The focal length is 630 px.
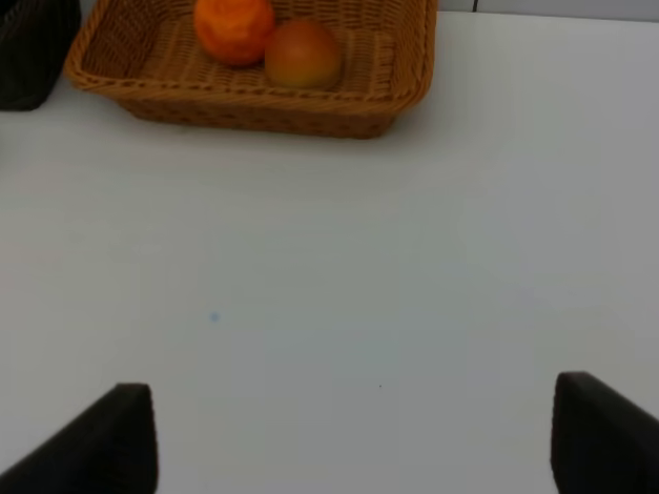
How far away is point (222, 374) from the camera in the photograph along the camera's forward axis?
43.5 centimetres

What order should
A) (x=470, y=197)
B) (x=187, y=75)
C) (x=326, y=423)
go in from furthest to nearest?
(x=187, y=75) → (x=470, y=197) → (x=326, y=423)

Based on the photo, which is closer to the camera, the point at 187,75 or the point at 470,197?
the point at 470,197

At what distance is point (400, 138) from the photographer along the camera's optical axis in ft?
1.831

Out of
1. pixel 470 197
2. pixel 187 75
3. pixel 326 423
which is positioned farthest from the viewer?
pixel 187 75

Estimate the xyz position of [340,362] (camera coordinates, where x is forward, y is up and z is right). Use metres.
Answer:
(0.437, -0.079, 0.007)

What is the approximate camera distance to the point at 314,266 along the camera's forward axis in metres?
0.483

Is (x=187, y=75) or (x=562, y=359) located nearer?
(x=562, y=359)

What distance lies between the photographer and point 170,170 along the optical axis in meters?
0.546

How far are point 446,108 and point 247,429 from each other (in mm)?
334

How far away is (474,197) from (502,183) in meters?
0.028

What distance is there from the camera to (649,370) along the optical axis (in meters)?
0.425

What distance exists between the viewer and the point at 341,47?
616 millimetres

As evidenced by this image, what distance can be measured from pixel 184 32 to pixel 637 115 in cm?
43.3

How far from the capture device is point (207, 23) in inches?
21.94

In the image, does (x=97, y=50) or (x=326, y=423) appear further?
(x=97, y=50)

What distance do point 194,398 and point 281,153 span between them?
0.228 metres

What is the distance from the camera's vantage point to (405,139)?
1.828 feet

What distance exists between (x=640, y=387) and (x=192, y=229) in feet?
1.125

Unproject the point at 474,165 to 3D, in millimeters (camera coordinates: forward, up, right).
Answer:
(536, 69, 123)

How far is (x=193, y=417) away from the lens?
1.372ft

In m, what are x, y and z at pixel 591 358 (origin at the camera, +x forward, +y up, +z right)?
(0.431, -0.076, 0.177)

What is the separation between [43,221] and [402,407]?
1.058ft
